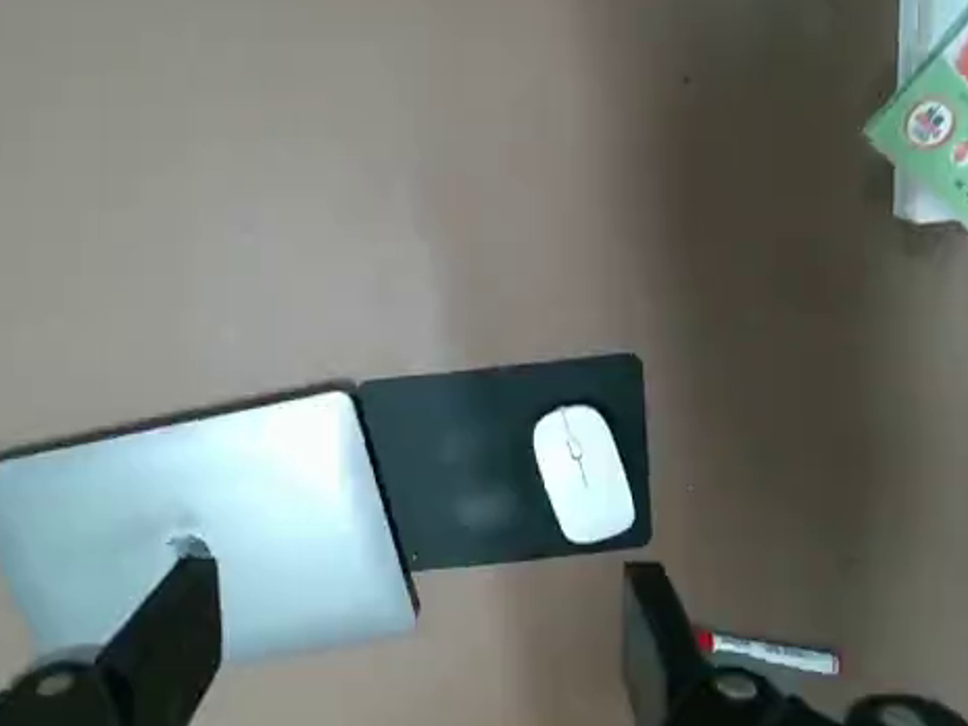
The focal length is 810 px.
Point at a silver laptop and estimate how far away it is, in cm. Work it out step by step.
Pixel: (86, 522)
Edge pixels: (11, 586), (382, 508)
Size in the image = sqrt((382 - 11)^2 + (586 - 508)^2) = 379 px
Actual size ≈ 30.2 cm
Distance from the camera = focal length * actual size / size in the image = 810 * 30.2 / 379 = 64.5 cm
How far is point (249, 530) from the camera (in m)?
0.615
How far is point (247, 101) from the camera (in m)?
0.533
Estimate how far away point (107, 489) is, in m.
0.604
